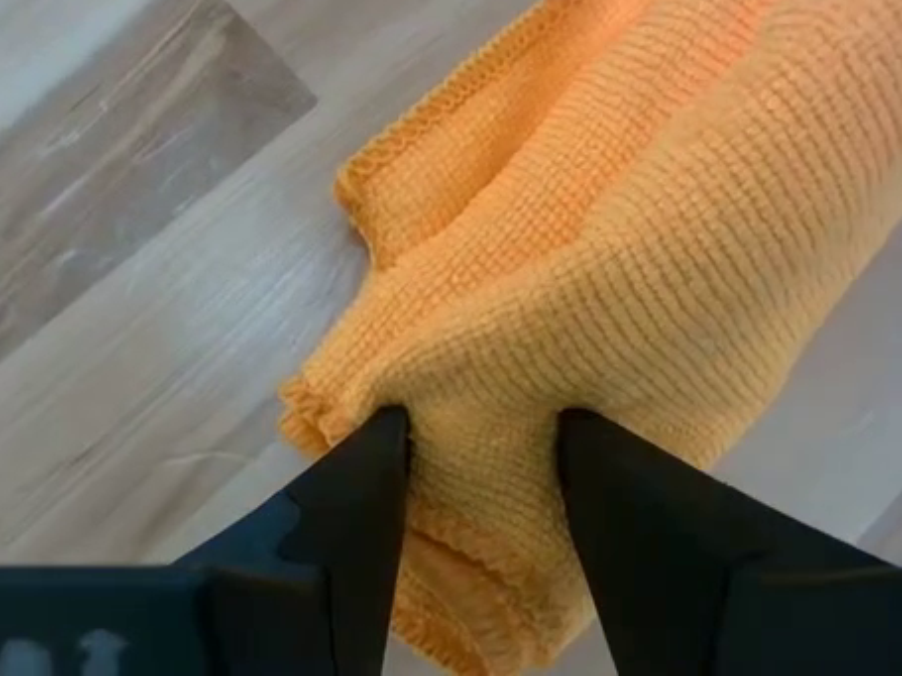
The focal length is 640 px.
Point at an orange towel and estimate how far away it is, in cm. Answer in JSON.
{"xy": [625, 203], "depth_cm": 9.3}
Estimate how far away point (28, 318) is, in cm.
10.8
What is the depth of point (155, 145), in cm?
11.3
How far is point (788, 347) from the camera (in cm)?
10.3
